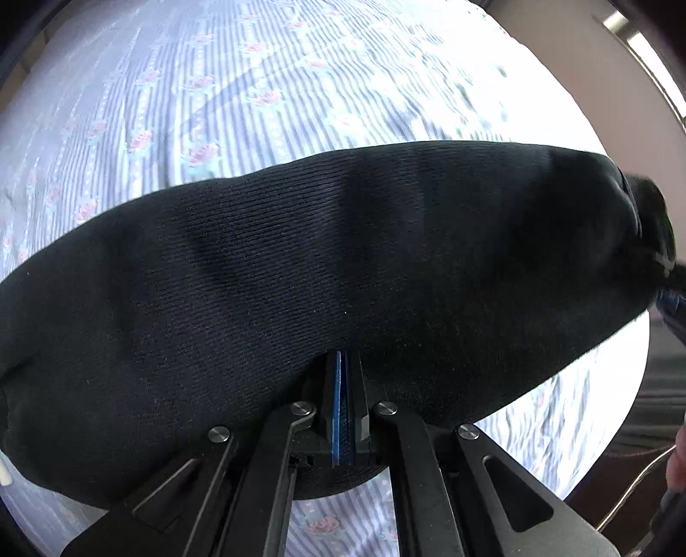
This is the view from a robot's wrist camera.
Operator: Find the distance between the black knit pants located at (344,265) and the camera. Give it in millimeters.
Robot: 119 millimeters.
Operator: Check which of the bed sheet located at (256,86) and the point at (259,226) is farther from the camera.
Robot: The bed sheet located at (256,86).
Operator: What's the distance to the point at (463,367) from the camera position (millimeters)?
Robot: 118 millimeters.
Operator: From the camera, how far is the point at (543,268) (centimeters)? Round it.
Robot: 13 centimeters.
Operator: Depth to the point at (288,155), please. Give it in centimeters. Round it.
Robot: 14 centimeters.
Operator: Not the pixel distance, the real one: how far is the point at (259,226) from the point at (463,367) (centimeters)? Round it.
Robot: 12 centimeters.
